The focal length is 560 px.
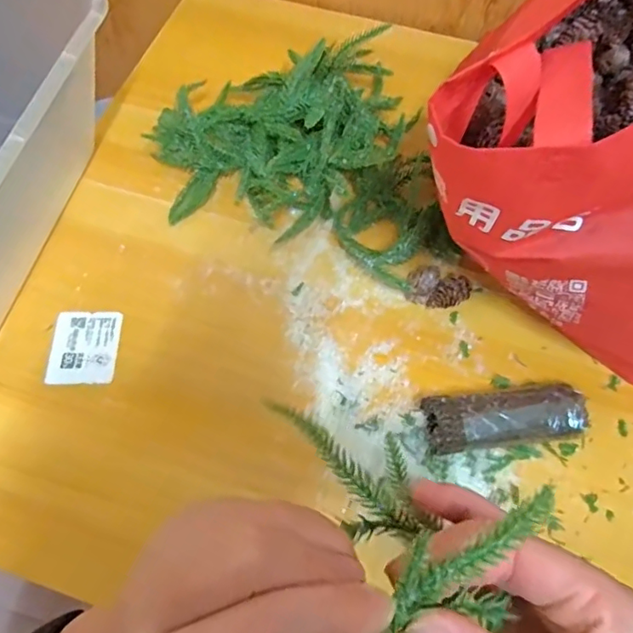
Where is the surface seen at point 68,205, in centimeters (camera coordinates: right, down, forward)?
(-21.4, -9.6, 48.0)

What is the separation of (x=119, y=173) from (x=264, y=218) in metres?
0.145

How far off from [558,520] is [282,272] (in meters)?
0.269

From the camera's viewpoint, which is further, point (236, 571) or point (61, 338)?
point (61, 338)

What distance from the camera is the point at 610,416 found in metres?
0.406

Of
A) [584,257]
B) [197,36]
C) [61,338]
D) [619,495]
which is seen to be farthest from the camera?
[197,36]

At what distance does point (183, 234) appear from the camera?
0.473m

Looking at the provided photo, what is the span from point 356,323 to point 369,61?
0.265 metres

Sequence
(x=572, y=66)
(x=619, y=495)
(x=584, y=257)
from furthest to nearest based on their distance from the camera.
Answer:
(x=619, y=495) → (x=584, y=257) → (x=572, y=66)

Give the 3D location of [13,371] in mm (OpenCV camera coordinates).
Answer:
(-225, 41, 412)

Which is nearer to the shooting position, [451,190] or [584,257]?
[451,190]

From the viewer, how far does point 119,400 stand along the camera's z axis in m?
0.403

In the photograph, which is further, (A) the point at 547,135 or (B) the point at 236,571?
(A) the point at 547,135

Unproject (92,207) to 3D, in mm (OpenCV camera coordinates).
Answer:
(-195, -95, 483)

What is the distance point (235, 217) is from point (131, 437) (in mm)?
202

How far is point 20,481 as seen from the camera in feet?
1.225

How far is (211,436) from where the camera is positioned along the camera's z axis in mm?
396

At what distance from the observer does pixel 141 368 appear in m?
0.414

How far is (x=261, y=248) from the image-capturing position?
0.465 metres

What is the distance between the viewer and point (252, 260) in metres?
0.459

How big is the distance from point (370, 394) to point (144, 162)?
0.991ft

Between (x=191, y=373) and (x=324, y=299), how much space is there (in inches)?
4.62

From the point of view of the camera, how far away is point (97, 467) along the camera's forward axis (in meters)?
0.384
